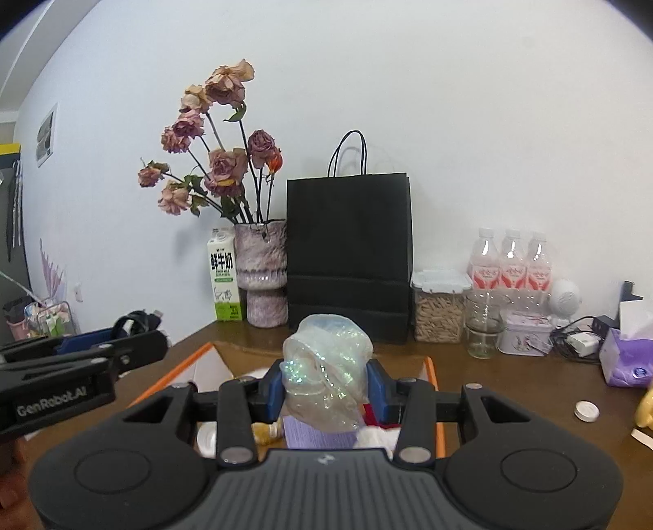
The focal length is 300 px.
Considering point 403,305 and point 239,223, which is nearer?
point 403,305

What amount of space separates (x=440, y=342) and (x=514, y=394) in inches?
8.23

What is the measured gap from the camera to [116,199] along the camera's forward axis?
0.932m

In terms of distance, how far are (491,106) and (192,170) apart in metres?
0.805

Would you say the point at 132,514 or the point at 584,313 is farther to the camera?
the point at 584,313

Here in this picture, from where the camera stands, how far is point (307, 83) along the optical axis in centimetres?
60.5

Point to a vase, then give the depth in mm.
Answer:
(261, 273), 648 mm

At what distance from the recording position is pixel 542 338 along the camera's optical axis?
46.6cm

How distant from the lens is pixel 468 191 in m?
0.567

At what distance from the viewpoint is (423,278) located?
0.575 meters

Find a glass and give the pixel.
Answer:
(485, 326)

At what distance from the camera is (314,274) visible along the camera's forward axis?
62.0 centimetres

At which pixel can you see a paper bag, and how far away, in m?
[349, 252], 0.582 m

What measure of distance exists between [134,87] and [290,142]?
0.784m

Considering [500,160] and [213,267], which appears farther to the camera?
[213,267]

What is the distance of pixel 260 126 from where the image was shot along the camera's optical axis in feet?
2.219

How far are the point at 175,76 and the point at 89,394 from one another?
1057 mm

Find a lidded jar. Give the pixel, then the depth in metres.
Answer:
(440, 305), 0.548 metres

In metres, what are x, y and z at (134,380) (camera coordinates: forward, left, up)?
(0.459, 0.355, -0.159)

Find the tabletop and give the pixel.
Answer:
[510, 391]

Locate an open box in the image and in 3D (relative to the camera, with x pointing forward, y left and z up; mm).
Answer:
[430, 367], at (357, -128, -91)

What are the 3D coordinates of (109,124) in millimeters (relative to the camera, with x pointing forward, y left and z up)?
(858, 903, 703)

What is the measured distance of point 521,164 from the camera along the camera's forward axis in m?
0.507
